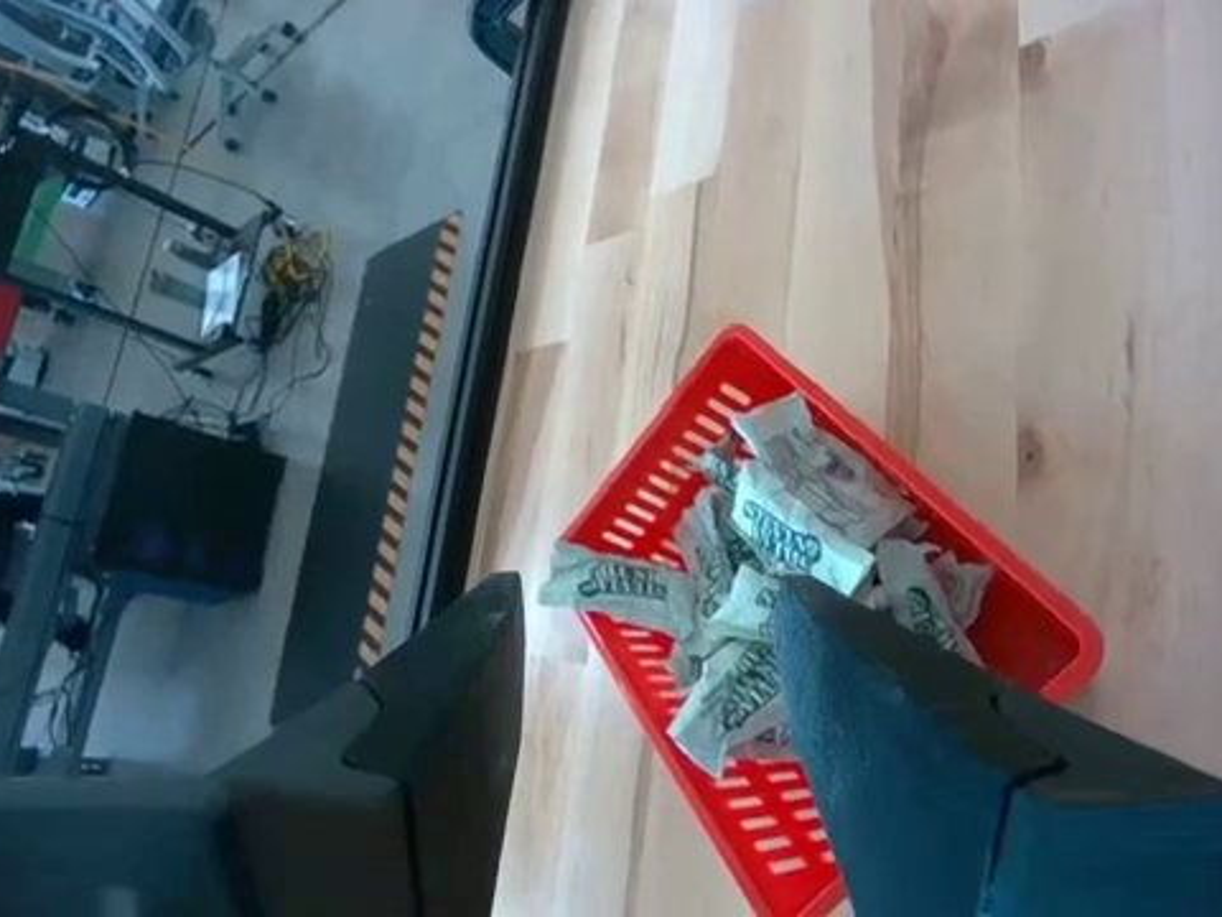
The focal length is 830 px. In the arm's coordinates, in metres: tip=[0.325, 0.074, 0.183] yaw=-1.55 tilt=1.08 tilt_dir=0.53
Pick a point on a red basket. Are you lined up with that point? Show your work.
Red basket: at (777, 831)
Where the gripper would land, going straight down: (1060, 779)
Error right in the image: about -0.071 m
Error up in the image: about -0.010 m
Image right, in the arm's axes = (cos(yaw), sin(yaw)) = (cos(-1.55), sin(-1.55)) = (0.021, -1.000)
Image up, in the arm's axes = (-sin(yaw), cos(yaw)) = (1.000, 0.021)
Move = error right * image right + error up * image up = -0.071 * (0.021, -1.000) + (-0.010) * (1.000, 0.021) = (-0.011, 0.071) m
New position = tip + move = (0.325, 0.074) + (-0.011, 0.071) = (0.314, 0.145) m
Distance to move = sqrt((-0.011)^2 + 0.071^2) = 0.072 m
Lined up (within 0.02 m)? 0.072 >= 0.02, so no
